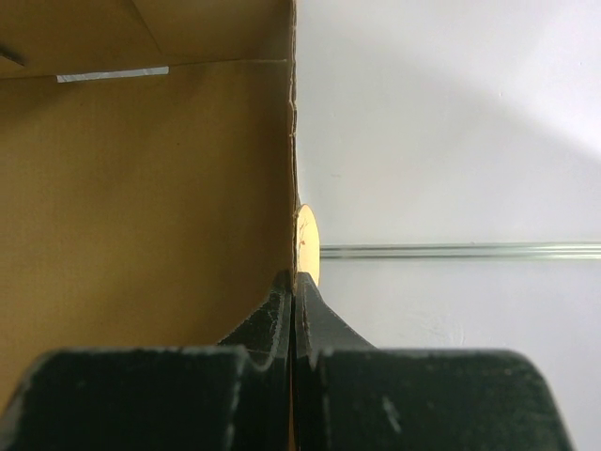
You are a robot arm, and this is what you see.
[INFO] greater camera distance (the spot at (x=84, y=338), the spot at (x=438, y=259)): the spot at (x=438, y=259)
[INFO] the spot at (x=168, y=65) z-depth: 0.177 metres
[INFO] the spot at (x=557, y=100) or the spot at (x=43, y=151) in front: the spot at (x=43, y=151)
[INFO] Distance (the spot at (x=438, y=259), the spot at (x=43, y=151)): 0.813 metres
